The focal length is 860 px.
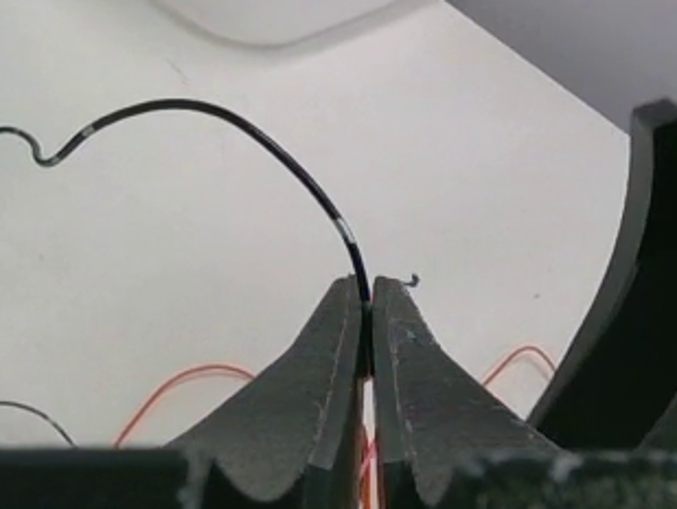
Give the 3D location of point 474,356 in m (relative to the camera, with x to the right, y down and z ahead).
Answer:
(0.070, 0.056, 0.469)

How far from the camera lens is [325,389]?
9.6 cm

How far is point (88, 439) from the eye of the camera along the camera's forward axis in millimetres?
379

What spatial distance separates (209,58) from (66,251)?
0.207m

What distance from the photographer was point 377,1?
66.7 cm

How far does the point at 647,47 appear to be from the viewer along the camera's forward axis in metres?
0.712

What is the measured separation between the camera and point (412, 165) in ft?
1.884

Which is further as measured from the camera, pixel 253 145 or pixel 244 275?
pixel 253 145

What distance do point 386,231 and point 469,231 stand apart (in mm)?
57

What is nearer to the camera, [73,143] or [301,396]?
[301,396]

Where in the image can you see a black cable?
[189, 106]

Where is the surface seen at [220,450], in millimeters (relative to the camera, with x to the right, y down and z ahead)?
(-11, 18, 78)

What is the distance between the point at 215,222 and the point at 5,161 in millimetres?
121

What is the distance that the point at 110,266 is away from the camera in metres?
0.449

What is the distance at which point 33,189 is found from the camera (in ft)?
1.546

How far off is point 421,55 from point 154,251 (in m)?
0.311

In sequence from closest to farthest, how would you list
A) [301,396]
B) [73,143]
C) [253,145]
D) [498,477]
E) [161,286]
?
[498,477]
[301,396]
[161,286]
[73,143]
[253,145]

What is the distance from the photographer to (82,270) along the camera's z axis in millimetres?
442
